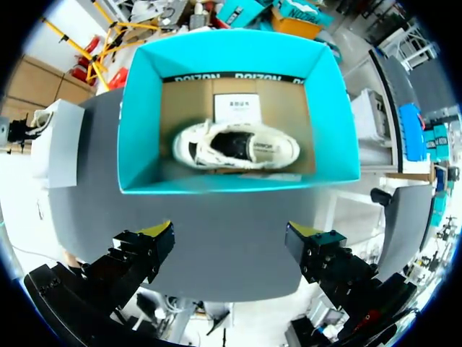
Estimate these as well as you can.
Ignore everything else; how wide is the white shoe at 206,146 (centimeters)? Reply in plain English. Around 7.8 cm, I'd say.
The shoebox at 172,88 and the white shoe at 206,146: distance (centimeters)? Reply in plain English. It's about 21.6 cm.
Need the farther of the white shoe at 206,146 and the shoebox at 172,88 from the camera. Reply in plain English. It would be the shoebox.
